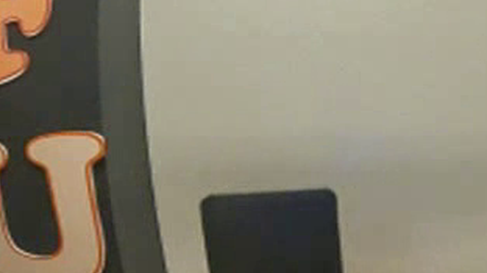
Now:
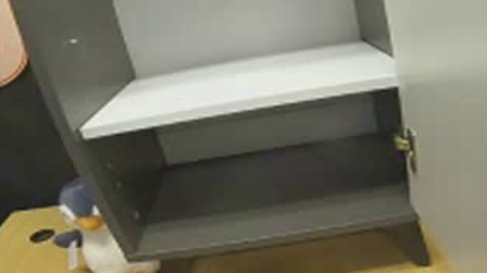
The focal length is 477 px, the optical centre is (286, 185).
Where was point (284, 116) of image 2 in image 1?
out of view
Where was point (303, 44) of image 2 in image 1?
out of view
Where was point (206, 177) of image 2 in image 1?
out of view
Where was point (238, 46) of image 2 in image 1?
out of view
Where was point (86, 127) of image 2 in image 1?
out of view
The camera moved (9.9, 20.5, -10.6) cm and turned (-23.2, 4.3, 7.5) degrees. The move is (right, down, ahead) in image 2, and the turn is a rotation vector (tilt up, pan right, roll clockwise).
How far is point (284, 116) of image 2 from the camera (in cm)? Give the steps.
In image 1: out of view, so can't triangulate
Depth by eye ≈ 90.4 cm
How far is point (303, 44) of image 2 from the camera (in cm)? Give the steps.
In image 1: out of view, so can't triangulate
Depth by eye ≈ 83.1 cm
